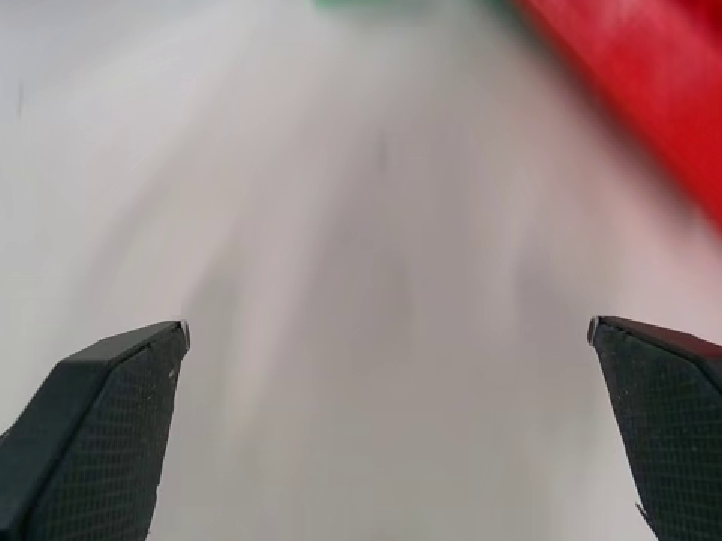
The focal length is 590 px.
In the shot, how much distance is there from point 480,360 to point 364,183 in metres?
0.066

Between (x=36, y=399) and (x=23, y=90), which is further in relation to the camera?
(x=23, y=90)

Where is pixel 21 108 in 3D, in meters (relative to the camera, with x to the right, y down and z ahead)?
(-0.110, -0.053, 0.193)

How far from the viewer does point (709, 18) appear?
0.567ft

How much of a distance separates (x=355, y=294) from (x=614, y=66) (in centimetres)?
10.7

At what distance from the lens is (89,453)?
65 mm

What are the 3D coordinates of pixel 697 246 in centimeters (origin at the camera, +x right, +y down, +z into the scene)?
(10.1, -0.7, 17.7)

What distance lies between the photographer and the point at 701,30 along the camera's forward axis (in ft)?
0.551

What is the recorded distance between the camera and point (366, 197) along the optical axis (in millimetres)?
181

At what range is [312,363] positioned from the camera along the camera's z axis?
0.152 metres

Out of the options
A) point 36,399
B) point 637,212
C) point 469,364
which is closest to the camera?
point 36,399

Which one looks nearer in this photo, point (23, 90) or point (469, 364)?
point (469, 364)

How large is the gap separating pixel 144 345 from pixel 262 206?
0.097 m

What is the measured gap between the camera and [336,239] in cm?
17.2

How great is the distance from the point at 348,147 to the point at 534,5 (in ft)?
0.255

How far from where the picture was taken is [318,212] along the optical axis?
17.7 centimetres

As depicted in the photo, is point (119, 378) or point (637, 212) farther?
point (637, 212)

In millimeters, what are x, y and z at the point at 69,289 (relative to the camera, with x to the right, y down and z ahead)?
(-79, 5, 160)

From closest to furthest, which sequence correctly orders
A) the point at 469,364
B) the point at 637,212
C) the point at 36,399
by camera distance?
1. the point at 36,399
2. the point at 469,364
3. the point at 637,212

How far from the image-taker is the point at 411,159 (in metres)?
0.189

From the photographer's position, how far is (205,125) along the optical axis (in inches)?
7.60

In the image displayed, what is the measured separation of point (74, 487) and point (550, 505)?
9.0cm

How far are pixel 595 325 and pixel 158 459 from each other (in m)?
0.076
